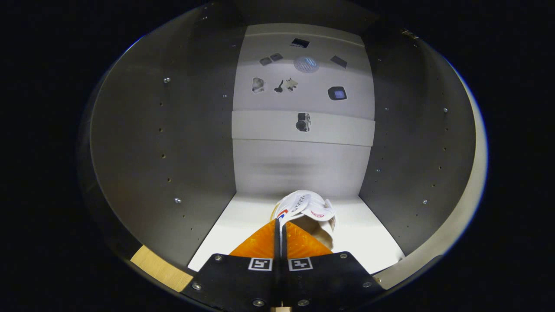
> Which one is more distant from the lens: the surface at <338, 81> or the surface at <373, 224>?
the surface at <338, 81>
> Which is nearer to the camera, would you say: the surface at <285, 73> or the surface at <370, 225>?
the surface at <370, 225>
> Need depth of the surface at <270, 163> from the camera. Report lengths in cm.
around 32.8cm
